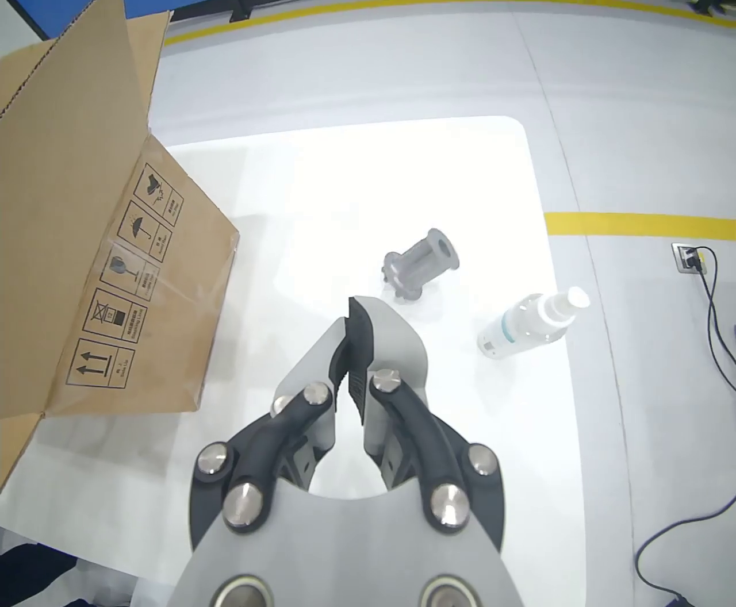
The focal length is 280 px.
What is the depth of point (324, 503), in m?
0.061
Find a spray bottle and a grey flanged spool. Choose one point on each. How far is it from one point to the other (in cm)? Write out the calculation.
Spray bottle: pixel (530, 326), depth ≈ 20.1 cm
Grey flanged spool: pixel (421, 268), depth ≈ 27.3 cm
Gap in the image plane ≈ 8.3 cm
Depth gap = 27.3 - 20.1 = 7.2 cm
Straight-line distance = √(gap in the image plane² + depth gap²) = √(8.3² + 7.2²) = 11.0 cm
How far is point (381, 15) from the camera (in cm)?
142.8
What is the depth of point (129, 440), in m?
0.327
